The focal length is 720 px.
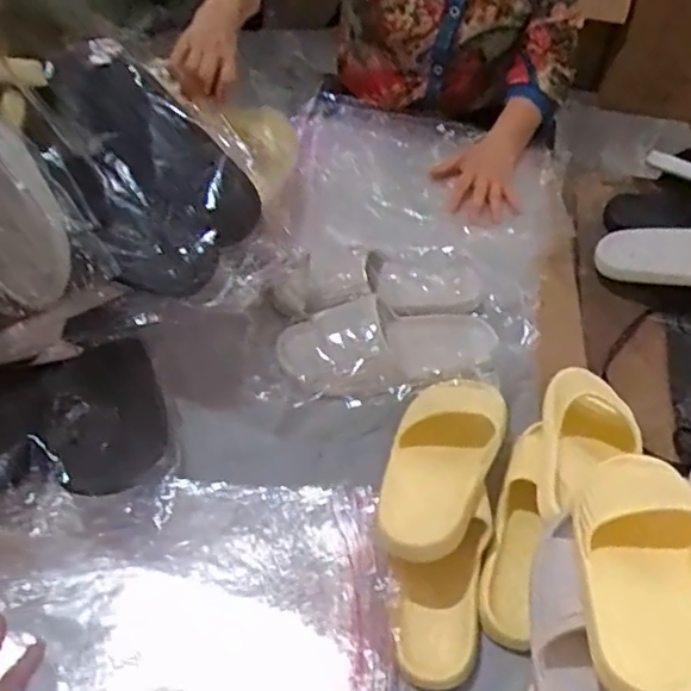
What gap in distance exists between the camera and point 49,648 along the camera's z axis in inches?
26.58

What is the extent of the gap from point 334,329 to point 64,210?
336 mm

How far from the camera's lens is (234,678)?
25.95 inches

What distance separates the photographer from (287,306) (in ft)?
3.167

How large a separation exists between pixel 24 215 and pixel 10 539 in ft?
1.039

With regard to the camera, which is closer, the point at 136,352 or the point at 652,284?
the point at 136,352

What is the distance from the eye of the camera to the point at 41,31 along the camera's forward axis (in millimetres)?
854

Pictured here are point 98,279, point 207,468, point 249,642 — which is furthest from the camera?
point 207,468

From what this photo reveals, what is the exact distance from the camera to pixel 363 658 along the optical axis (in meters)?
0.660

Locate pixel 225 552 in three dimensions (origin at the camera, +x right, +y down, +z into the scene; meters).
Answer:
(-0.120, 0.206, 0.722)

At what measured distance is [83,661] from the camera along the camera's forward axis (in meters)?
0.671

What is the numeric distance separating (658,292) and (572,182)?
0.238 m

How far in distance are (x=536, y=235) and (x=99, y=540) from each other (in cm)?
70.9

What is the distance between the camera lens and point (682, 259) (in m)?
0.991

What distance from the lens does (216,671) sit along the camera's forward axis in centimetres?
66.3

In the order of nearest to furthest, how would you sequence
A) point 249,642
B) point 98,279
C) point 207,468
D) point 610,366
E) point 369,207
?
point 249,642 < point 98,279 < point 207,468 < point 610,366 < point 369,207

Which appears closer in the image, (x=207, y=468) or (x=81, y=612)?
(x=81, y=612)

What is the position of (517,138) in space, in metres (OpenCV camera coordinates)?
(0.289, -0.347, 1.213)

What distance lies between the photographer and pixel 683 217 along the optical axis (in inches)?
42.30

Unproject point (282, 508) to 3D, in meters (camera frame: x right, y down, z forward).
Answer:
(-0.064, 0.166, 0.739)

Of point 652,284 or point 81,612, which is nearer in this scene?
point 81,612

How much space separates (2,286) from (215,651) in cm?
42.1

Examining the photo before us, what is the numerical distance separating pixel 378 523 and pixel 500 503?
0.483 ft
